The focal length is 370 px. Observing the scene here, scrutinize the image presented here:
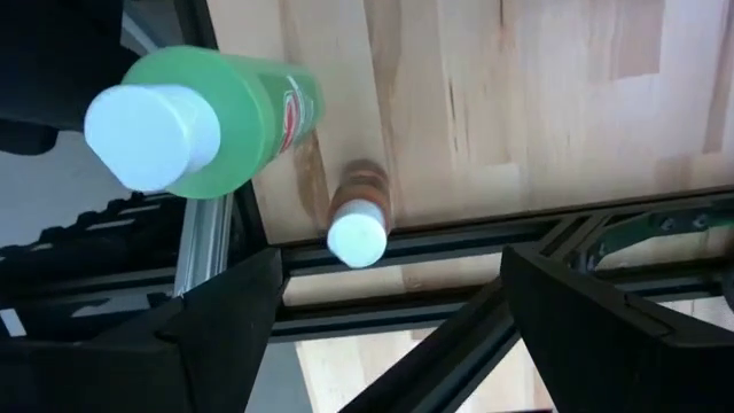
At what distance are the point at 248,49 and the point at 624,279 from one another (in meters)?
0.30

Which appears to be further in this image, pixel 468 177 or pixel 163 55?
pixel 468 177

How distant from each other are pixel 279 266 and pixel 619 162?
0.25 meters

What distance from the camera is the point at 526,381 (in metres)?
0.31

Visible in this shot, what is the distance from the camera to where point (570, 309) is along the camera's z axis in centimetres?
7.7

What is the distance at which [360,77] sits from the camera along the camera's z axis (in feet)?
0.79

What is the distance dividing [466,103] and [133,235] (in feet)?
0.92

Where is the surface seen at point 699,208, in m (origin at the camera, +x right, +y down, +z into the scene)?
(0.208, 0.001, 0.231)

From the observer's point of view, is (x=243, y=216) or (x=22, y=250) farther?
(x=22, y=250)

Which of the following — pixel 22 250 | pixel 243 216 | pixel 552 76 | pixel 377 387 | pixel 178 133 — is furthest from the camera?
pixel 22 250

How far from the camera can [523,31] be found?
0.749ft

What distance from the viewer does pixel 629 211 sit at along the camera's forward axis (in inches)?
9.36

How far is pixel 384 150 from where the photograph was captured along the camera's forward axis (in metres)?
0.26

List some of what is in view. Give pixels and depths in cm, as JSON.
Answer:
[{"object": "small dark red bottle", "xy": [358, 218], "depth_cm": 16.6}, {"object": "green bottle", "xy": [212, 115], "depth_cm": 11.0}, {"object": "black rail", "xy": [459, 246], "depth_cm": 25.9}]

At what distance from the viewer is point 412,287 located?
28.9 cm

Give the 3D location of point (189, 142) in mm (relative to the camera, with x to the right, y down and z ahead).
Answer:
(-46, -16, 96)

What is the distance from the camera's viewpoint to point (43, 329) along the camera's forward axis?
30.3 cm

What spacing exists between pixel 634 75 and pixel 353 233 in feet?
0.69
